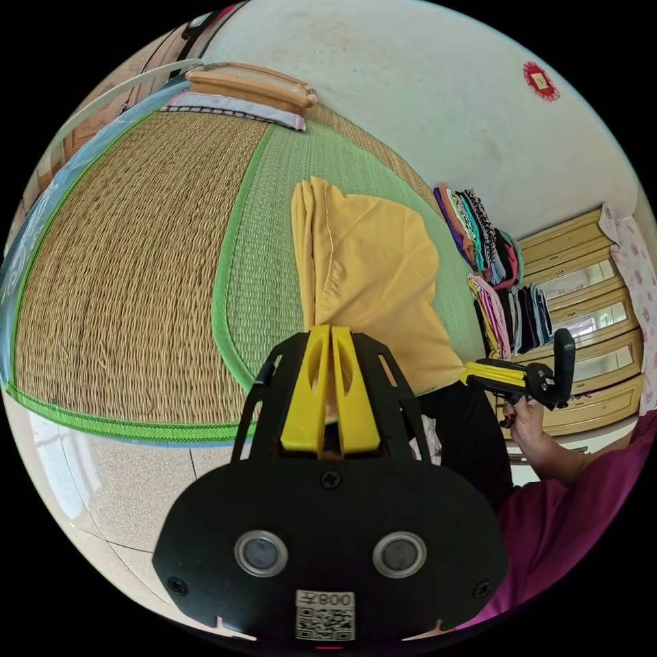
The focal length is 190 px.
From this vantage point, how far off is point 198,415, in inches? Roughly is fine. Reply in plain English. Point 198,415 sits 6 inches from the camera.
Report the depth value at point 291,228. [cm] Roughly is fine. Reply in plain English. The range from the camera to point 291,228 is 28 centimetres.
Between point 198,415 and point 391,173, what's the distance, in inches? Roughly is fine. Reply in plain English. Between point 198,415 and point 391,173, the distance is 39 inches.
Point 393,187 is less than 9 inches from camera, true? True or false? False.
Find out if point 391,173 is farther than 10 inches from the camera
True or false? True.
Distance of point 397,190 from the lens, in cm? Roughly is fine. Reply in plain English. From the viewpoint of this photo, point 397,190 is 62 centimetres away.
